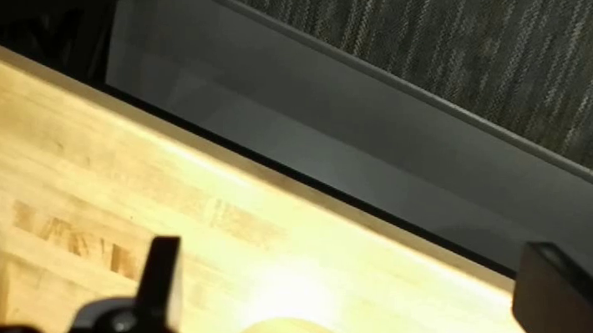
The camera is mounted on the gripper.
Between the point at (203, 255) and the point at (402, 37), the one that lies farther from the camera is the point at (402, 37).
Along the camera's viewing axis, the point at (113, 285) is 21 inches out.
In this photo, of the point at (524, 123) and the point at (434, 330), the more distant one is the point at (524, 123).
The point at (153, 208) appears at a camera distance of 19 inches.
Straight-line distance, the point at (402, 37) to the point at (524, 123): 15 inches.
